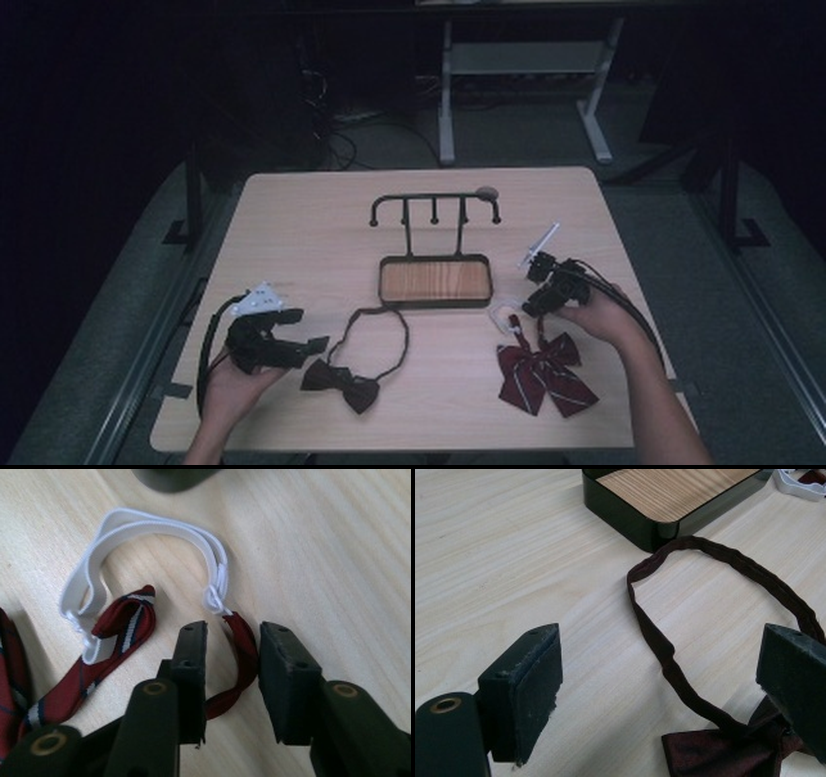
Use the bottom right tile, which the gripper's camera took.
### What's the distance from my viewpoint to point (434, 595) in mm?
The estimated depth of point (434, 595) from the camera is 183 millimeters.

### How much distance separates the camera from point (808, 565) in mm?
The camera sees point (808, 565) at a depth of 234 millimeters.

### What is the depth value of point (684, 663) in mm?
From where the picture was taken, point (684, 663) is about 173 millimeters away.

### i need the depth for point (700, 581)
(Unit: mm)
The estimated depth of point (700, 581) from the camera is 211 millimeters.

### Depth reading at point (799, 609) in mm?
From the lens, point (799, 609) is about 193 millimeters away.

